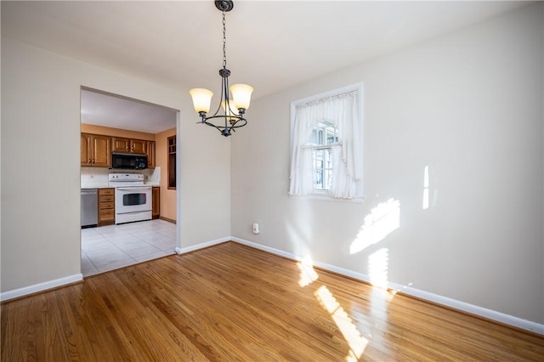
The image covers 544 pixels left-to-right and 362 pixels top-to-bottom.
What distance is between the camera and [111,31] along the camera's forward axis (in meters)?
2.10

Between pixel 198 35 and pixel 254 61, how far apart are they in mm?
698

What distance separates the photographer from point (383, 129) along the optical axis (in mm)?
2506

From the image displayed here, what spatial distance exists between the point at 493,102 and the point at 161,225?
6.30m

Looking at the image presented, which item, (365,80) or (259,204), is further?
(259,204)

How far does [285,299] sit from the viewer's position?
88.7 inches

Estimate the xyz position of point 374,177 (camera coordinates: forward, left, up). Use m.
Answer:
(2.57, -1.17, 0.04)

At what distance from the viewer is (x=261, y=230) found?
3779 millimetres

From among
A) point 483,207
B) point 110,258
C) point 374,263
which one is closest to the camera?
point 483,207

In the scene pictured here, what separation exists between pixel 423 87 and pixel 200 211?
3470 mm

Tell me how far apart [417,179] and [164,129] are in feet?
20.1

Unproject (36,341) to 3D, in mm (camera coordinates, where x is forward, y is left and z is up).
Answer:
(1670, 1747, -1187)

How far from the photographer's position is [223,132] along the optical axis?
2.03 m

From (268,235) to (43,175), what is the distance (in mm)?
2869

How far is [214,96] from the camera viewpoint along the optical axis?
373cm

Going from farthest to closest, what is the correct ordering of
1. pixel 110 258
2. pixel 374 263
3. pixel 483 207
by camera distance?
1. pixel 110 258
2. pixel 374 263
3. pixel 483 207

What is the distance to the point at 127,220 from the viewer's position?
5922mm

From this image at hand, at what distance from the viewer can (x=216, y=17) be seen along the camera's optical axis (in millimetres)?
1917

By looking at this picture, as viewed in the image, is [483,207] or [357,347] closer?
[357,347]

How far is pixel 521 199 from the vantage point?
1.82 metres

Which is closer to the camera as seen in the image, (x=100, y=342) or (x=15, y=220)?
(x=100, y=342)

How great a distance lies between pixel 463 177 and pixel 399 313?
136 cm

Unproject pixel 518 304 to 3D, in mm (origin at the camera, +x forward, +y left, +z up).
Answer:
(1836, -2003, -1007)
